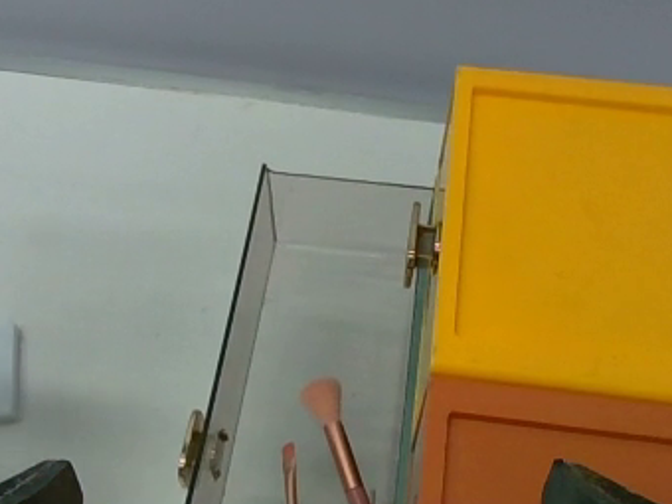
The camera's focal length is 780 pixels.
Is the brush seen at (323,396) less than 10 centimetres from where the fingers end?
no

